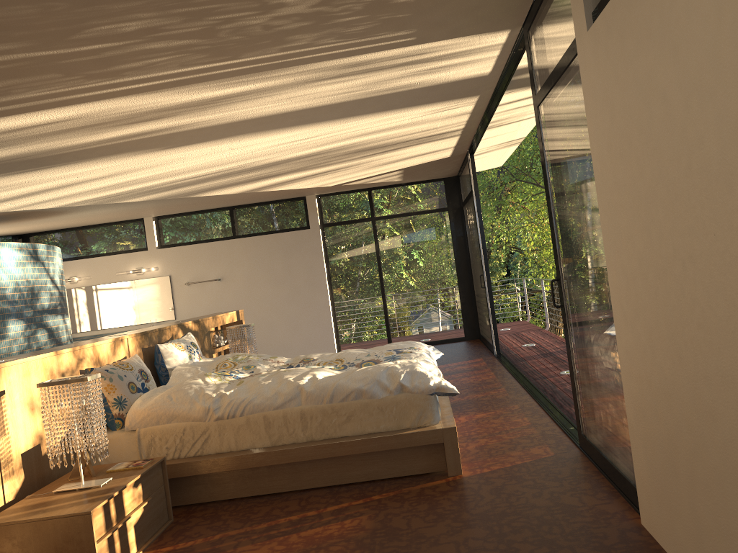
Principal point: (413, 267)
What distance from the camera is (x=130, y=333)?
466 centimetres

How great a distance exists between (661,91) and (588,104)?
0.73 meters

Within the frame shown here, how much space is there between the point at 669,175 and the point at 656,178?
99 millimetres

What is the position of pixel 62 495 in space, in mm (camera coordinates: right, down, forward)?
(-1607, 1044, 2912)

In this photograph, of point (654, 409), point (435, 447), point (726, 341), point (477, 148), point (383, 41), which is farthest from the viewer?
point (477, 148)

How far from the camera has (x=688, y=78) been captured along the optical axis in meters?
1.67

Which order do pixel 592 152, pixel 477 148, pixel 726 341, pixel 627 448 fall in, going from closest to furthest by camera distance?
pixel 726 341 < pixel 592 152 < pixel 627 448 < pixel 477 148

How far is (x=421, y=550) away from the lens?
2.63m

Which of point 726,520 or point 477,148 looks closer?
point 726,520

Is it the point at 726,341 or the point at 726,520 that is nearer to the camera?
the point at 726,341

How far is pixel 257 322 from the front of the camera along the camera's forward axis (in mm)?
9528

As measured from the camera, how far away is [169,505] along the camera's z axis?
11.1 feet

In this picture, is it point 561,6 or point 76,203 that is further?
point 76,203

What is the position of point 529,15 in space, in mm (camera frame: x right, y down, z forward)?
(639, -1386, 3508)

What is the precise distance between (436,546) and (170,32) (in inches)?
92.6

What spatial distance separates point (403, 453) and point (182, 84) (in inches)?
89.2

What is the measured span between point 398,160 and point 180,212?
3932 millimetres

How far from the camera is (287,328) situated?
9.53m

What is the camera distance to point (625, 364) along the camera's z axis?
254cm

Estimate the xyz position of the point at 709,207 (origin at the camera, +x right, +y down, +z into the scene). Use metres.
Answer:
(0.77, -0.16, 1.65)

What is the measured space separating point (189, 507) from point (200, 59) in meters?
2.40

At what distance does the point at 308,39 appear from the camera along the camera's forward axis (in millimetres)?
2992

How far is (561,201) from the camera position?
11.1 feet
